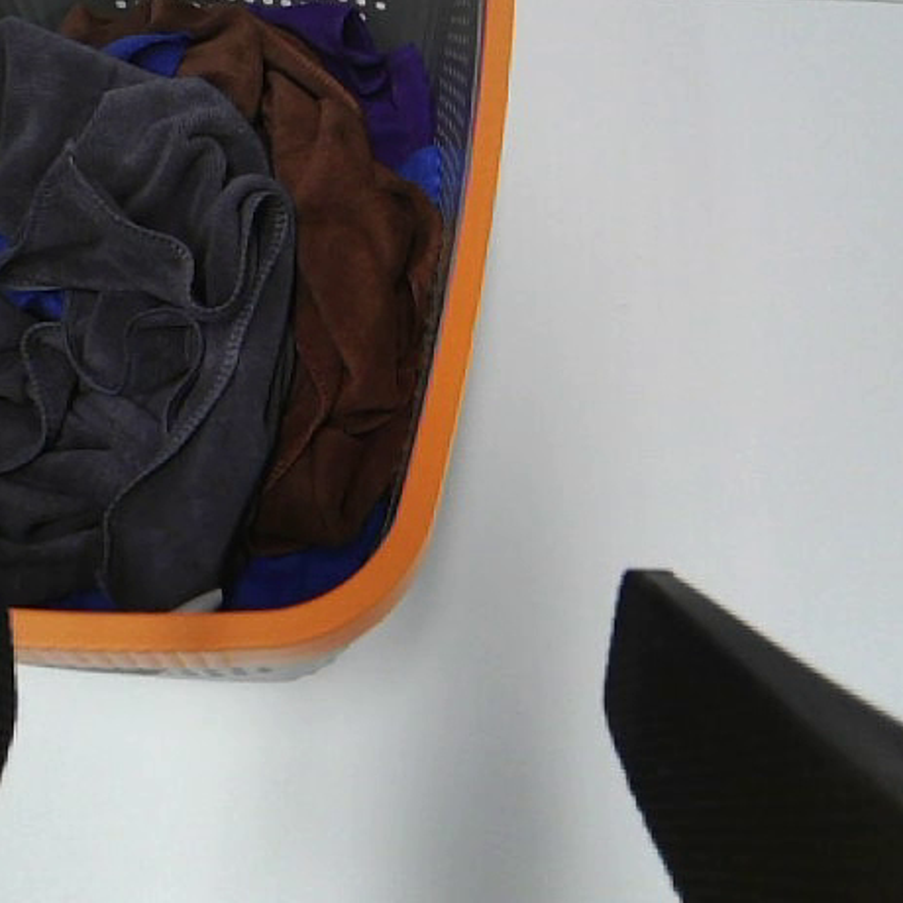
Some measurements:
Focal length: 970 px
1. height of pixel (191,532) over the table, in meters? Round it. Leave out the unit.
0.09
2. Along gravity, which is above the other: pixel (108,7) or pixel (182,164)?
pixel (182,164)
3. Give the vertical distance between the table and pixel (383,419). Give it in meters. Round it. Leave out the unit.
0.06
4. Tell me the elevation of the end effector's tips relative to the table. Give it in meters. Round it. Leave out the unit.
0.31
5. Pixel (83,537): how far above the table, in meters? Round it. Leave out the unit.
0.07
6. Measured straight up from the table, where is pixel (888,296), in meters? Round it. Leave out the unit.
0.00
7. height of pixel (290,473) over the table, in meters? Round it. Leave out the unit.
0.07
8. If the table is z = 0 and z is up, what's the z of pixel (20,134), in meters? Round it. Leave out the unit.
0.10
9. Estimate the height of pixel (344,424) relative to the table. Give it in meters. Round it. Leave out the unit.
0.07
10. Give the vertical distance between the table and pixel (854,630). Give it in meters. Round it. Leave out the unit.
0.00
